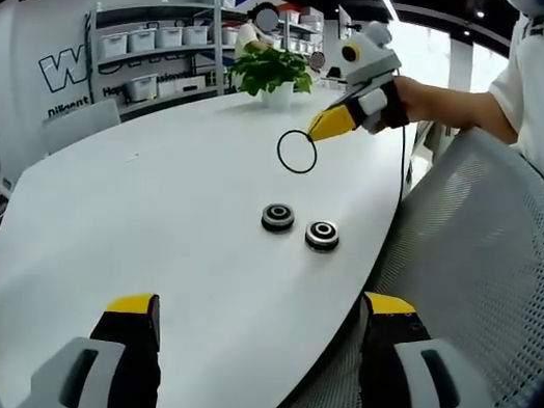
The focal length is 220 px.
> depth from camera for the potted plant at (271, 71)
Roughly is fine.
784 mm
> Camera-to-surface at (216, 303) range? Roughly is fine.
198 mm
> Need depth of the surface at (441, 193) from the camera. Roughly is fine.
240 mm
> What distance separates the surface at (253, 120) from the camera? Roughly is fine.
732 mm
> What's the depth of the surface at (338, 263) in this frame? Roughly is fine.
242 mm
